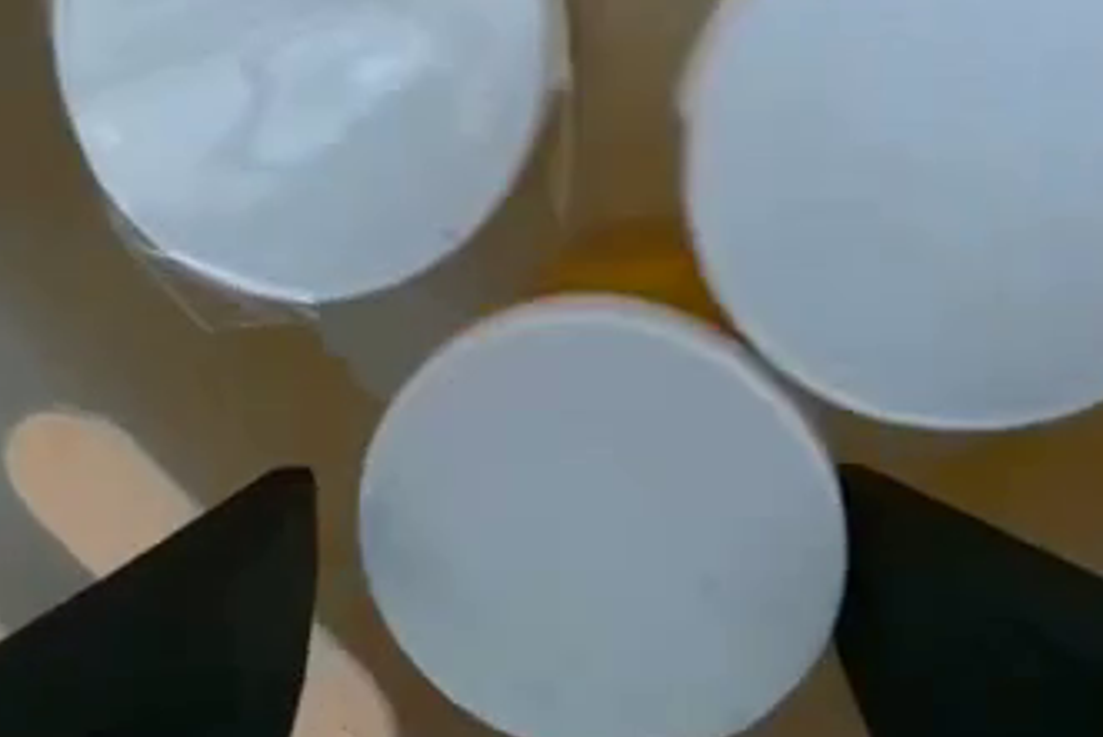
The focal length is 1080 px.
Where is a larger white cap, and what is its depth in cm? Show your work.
Location: (604, 528)
Opposite edges: (432, 360), (776, 705)
Size in the image = sqrt((776 - 432)**2 + (705 - 360)**2) = 487 px
Physical size ~ 4.4 cm
Depth = focal length * physical size / size in the image = 1080 * 4.4 / 487 = 9.8 cm
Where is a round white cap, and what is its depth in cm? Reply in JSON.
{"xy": [998, 88], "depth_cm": 8.2}
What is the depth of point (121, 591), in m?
0.076
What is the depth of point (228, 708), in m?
0.078
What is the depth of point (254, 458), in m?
0.185
